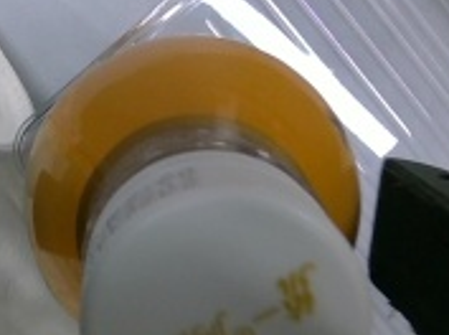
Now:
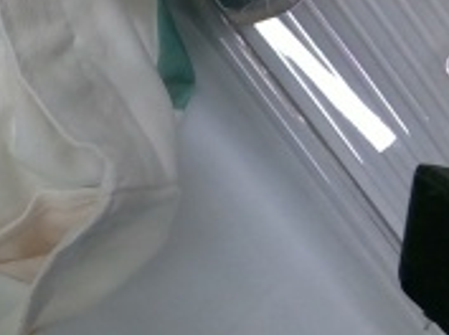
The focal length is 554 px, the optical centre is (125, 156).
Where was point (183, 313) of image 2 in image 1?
out of view
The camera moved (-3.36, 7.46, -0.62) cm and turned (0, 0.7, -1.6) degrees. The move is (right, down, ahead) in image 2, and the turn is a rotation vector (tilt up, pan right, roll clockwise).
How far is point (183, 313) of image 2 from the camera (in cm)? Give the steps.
In image 1: out of view, so can't triangulate
Estimated depth ≈ 25.8 cm
